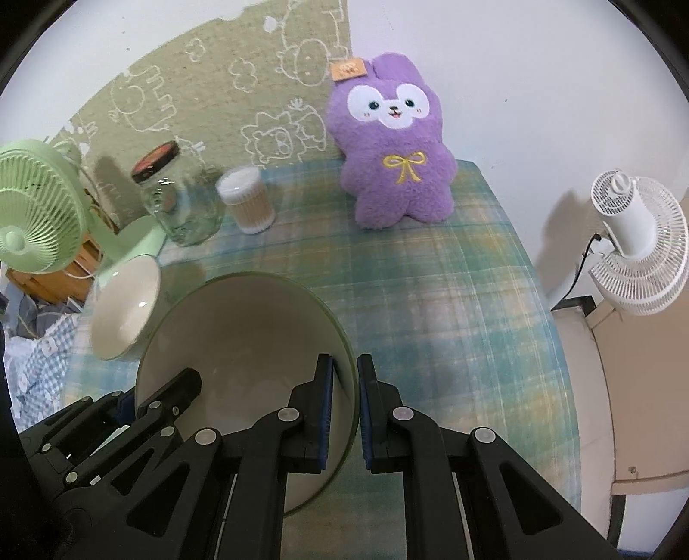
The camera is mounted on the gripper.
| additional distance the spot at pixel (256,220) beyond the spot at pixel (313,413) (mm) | 227 |
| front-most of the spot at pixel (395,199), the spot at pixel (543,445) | spot at pixel (543,445) |
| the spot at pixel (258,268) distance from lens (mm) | 292 |
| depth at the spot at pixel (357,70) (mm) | 222 |
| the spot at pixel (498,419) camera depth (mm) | 177 |
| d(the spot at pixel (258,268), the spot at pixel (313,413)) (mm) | 239 |
